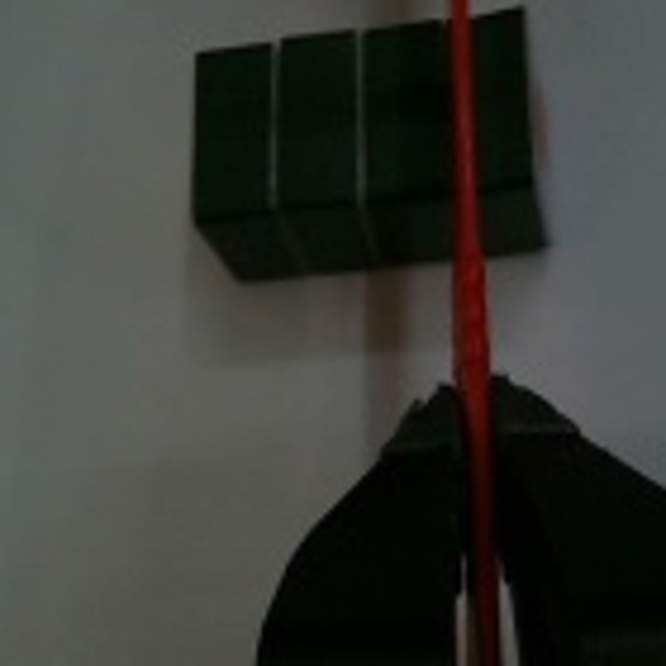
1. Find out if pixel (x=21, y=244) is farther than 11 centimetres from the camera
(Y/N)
Y
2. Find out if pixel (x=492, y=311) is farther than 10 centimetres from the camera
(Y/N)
Y
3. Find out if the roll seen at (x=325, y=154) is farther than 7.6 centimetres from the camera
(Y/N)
Y
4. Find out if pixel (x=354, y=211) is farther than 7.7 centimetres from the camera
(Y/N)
Y
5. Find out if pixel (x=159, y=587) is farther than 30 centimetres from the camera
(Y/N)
N
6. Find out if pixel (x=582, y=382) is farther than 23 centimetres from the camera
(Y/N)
N
